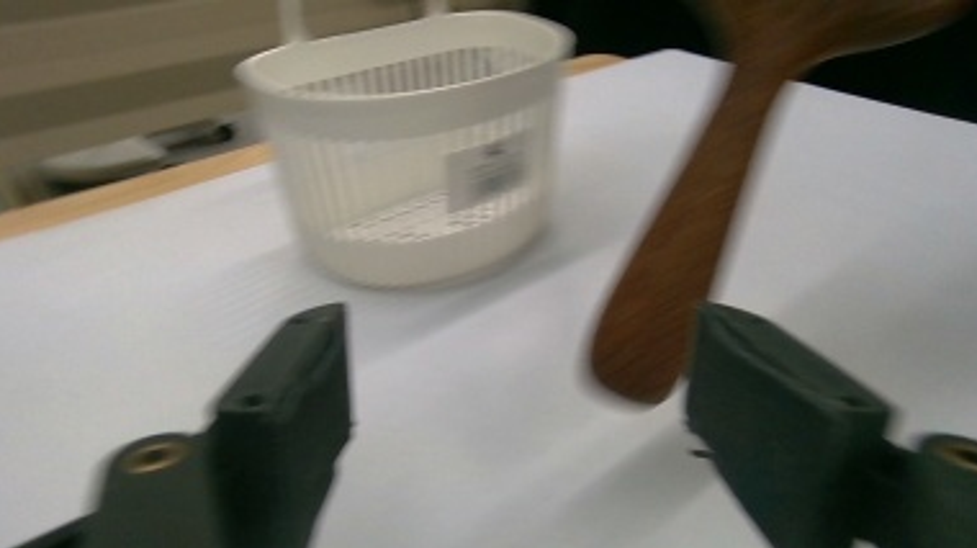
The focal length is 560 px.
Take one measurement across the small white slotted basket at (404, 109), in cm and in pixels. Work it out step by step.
True span ≈ 13.6 cm
Edges: (273, 142), (554, 142)
Span in the image = 554 − 273 = 281 px
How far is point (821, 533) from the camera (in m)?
0.073
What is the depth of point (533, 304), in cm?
27.6
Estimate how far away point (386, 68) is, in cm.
32.2
